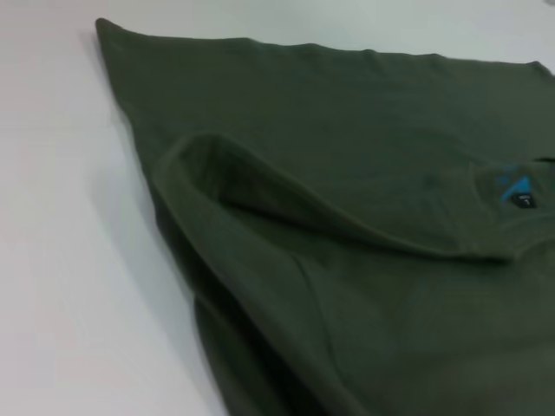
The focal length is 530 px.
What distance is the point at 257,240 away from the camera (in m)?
0.29

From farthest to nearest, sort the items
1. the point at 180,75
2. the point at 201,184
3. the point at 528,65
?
the point at 528,65, the point at 180,75, the point at 201,184

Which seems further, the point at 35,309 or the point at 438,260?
the point at 438,260

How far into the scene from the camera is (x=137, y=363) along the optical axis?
222 millimetres

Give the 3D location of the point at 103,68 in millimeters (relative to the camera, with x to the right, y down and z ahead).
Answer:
(-125, -106, 395)

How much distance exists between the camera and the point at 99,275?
0.25m

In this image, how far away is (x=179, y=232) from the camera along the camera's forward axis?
286mm

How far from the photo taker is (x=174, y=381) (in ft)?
0.72

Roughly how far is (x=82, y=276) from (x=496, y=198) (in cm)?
28.6

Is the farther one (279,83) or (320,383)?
(279,83)

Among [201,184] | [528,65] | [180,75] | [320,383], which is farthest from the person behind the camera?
[528,65]

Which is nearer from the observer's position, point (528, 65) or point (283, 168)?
point (283, 168)

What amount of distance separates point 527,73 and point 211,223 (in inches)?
19.20

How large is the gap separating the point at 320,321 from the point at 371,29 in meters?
0.44

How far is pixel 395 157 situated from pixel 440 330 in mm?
159

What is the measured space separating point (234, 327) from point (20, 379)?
0.09 metres

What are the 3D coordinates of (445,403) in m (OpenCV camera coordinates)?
(0.079, 0.088, 0.244)

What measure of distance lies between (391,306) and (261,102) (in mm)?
202

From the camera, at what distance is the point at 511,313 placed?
0.973 feet

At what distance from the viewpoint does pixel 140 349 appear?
8.93 inches

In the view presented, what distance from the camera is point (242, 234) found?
28.8 cm

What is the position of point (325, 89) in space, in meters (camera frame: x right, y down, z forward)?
(0.047, -0.105, 0.455)

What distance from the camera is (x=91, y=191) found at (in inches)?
11.55
